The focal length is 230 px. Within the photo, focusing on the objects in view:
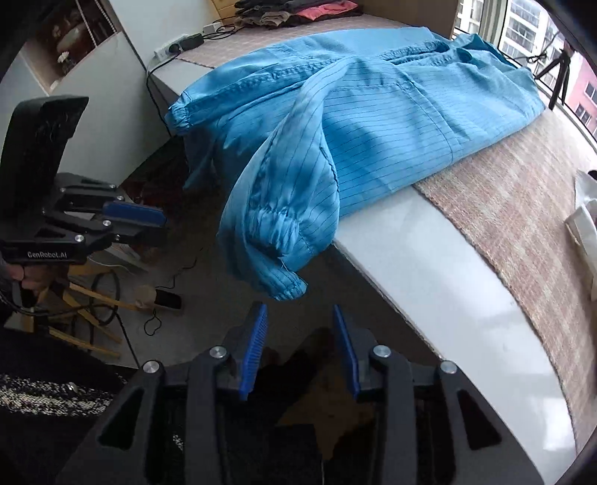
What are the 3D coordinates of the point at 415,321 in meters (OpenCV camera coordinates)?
(0.063, 0.039, 0.108)

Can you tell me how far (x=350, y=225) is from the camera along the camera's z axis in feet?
0.436

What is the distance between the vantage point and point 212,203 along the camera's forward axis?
1.070 m

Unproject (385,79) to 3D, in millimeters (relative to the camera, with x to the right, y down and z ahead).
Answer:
(72, -140, 142)

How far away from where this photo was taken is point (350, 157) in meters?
0.126

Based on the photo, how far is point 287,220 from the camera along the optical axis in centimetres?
10.9

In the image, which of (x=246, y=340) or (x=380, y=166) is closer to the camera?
(x=246, y=340)

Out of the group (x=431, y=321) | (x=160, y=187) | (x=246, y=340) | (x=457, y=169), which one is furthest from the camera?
(x=160, y=187)

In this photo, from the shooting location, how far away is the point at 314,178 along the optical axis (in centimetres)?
10.6

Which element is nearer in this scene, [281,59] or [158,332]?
[281,59]

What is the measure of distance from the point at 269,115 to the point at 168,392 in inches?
7.85

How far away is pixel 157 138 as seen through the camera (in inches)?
25.04

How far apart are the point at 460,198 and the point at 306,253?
4.55 inches

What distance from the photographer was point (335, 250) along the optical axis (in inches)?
5.29

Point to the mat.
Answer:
(522,224)

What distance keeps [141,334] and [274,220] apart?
116.1 centimetres

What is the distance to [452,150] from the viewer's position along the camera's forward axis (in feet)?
0.431

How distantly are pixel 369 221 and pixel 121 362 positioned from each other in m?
1.349
